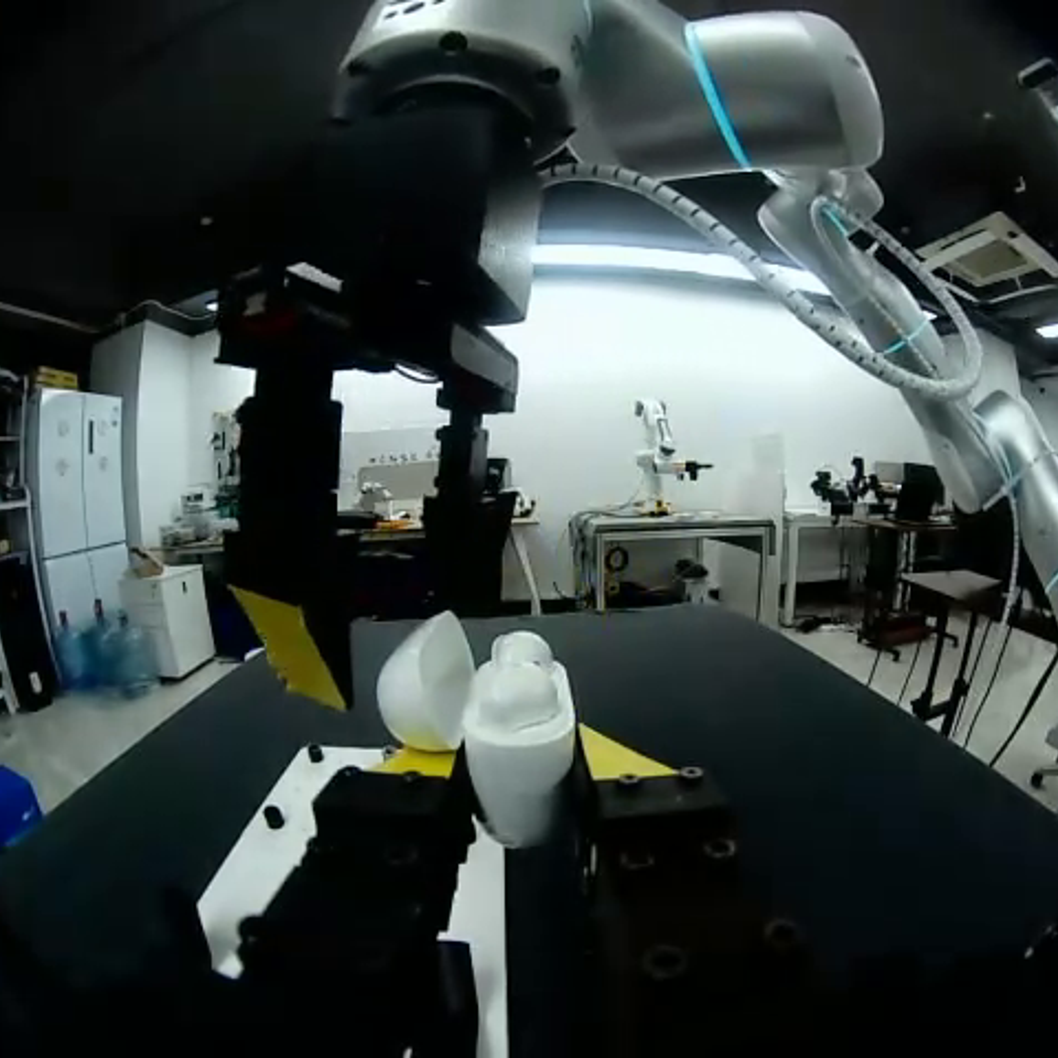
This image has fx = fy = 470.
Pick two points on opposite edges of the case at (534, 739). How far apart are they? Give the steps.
Physical size ≈ 2.2 cm
Edges: (463, 739), (574, 739)
Apparent size = 574 - 463 = 111 px
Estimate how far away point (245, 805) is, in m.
0.242
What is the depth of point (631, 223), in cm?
242.4
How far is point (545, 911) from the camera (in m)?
0.178
